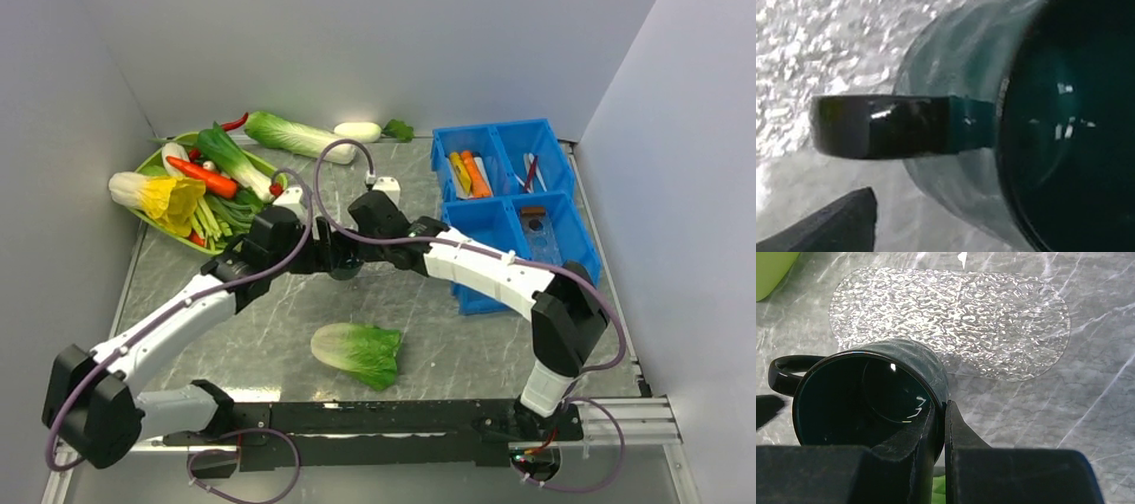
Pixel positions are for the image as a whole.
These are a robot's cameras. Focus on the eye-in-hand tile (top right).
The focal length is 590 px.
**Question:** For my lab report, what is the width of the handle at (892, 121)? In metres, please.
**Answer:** 0.015

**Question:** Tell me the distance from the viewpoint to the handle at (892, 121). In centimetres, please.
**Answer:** 13.8

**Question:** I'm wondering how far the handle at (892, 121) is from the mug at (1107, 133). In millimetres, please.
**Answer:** 95

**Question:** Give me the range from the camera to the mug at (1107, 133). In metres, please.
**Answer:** 0.211

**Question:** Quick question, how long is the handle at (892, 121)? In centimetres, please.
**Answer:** 4.6

